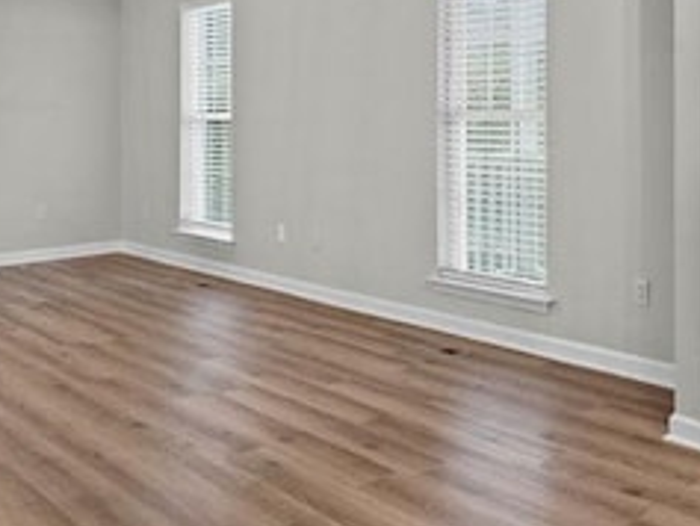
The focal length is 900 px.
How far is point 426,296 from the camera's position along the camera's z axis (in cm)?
537

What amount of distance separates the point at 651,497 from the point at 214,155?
16.9ft

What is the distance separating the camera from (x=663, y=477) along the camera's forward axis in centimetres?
310

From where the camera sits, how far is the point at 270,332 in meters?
5.38

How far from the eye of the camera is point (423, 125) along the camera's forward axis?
17.2 ft

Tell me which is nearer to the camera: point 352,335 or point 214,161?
point 352,335

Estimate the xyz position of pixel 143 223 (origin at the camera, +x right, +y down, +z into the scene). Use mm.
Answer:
(-1791, -396, 8364)

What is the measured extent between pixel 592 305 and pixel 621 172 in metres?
0.69

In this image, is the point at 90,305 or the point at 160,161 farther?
the point at 160,161

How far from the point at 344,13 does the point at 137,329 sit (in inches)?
91.3

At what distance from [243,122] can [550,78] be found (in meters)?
2.96

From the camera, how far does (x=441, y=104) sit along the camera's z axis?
5086 mm

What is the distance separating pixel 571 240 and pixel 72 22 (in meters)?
5.58

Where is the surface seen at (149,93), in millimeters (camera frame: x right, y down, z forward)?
(-1721, -1524, 8095)

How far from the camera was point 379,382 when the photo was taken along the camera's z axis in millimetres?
4342

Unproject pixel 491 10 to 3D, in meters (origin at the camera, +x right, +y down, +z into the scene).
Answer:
(0.79, -1.40, 4.78)

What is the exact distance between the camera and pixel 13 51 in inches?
315

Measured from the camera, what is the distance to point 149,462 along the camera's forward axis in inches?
138

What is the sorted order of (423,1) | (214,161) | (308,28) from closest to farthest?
1. (423,1)
2. (308,28)
3. (214,161)

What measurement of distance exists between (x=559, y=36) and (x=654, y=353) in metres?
1.62

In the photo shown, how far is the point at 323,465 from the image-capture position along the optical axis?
3.39 metres

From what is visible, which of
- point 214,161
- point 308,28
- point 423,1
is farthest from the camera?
point 214,161

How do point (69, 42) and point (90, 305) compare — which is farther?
point (69, 42)
